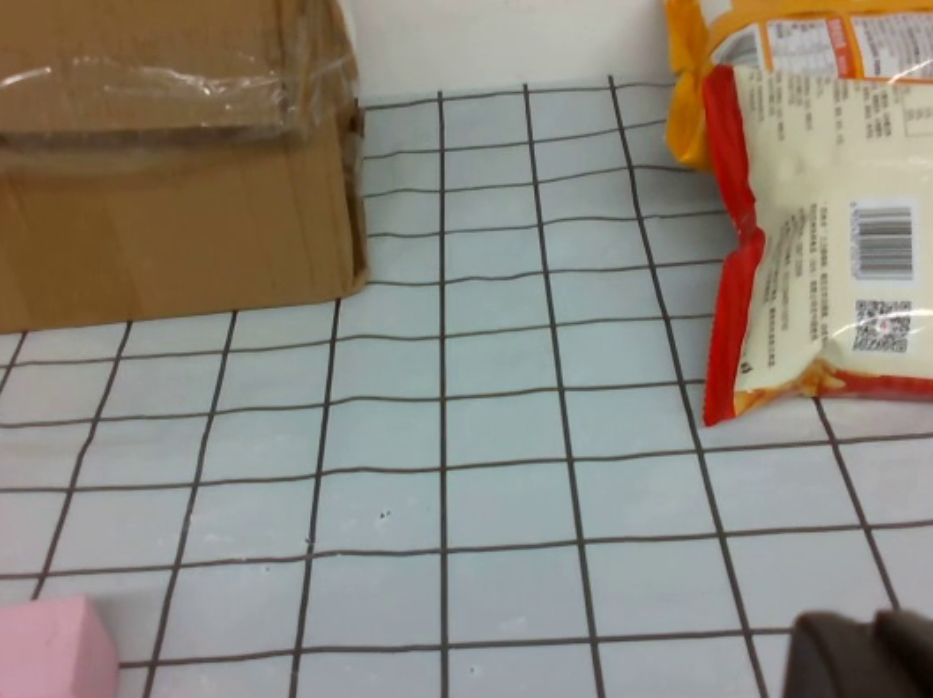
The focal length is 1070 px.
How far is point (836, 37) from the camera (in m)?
0.483
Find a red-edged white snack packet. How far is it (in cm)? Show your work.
Position in the image: (861, 187)
Opposite edges: (854, 81), (854, 393)
Span in pixels = 393 - 81 = 312 px
Actual span ~ 12.3 cm
Depth = focal length * actual span / span in pixels = 1070 * 12.3 / 312 = 42.2 cm
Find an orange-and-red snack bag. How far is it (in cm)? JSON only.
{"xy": [812, 20], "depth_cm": 49.4}
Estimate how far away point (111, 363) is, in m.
0.474
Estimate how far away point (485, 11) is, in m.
0.589
